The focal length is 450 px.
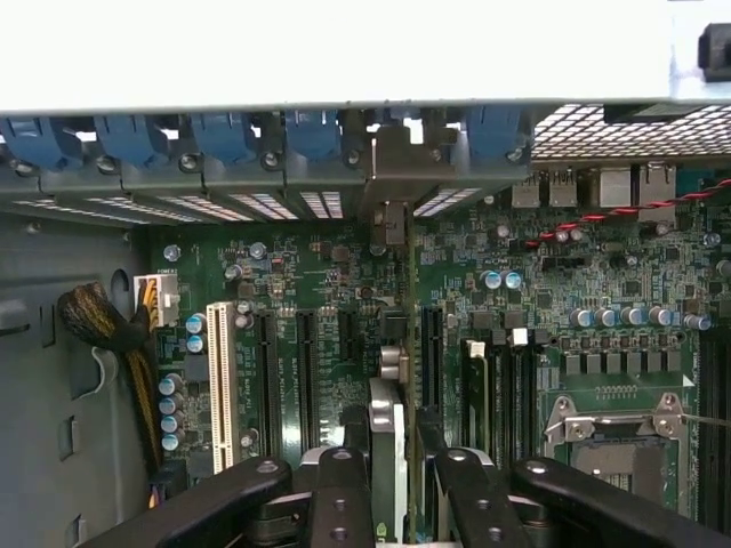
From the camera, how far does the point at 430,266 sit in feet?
0.739

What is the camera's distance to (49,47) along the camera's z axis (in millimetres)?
69

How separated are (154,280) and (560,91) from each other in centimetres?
18.0

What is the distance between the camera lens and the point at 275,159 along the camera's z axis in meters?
0.112

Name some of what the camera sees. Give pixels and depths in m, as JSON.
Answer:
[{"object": "gpu", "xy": [387, 425], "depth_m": 0.134}, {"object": "CPU socket", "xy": [610, 425], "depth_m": 0.228}]

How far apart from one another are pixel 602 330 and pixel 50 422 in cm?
24.4

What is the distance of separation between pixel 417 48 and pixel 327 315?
0.165m

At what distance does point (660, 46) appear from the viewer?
0.072m

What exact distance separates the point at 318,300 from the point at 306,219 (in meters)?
0.041

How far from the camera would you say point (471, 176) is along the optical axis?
0.115 metres

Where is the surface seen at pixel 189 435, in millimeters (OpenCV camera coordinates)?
(-88, 78, 224)

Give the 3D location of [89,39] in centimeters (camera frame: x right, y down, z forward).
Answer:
(-4.3, -3.7, 6.9)

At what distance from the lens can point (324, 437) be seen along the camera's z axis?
22.6 cm

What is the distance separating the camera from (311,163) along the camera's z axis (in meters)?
0.112

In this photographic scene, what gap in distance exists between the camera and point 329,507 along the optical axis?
3.26 inches

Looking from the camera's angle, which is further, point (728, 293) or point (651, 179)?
point (728, 293)

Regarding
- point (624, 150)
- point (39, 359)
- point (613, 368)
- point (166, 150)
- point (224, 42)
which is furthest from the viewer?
point (613, 368)

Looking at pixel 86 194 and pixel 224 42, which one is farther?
pixel 86 194
